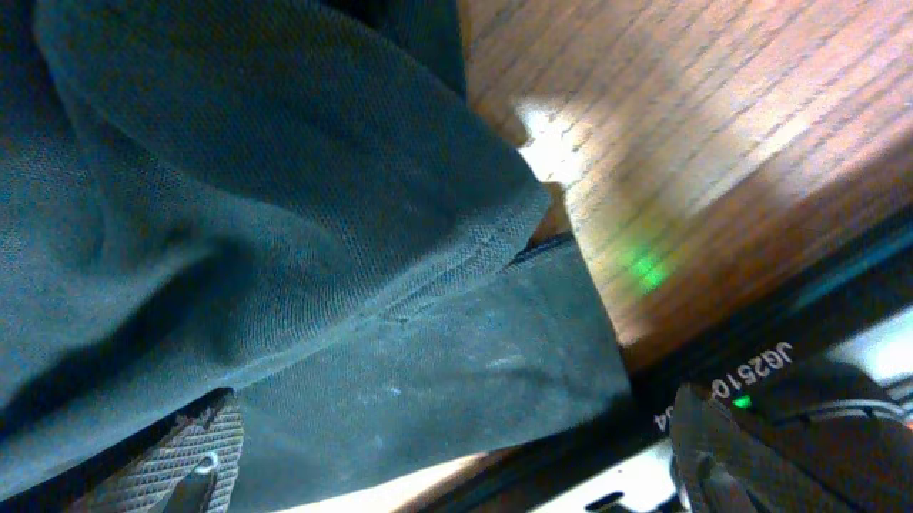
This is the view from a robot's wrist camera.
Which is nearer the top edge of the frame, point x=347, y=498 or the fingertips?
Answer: the fingertips
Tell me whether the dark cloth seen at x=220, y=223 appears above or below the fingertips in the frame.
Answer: above
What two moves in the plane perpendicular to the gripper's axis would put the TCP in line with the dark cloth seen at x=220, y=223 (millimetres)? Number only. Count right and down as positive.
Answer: [-51, -35]
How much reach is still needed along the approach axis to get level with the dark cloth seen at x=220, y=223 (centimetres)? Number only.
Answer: 2.4
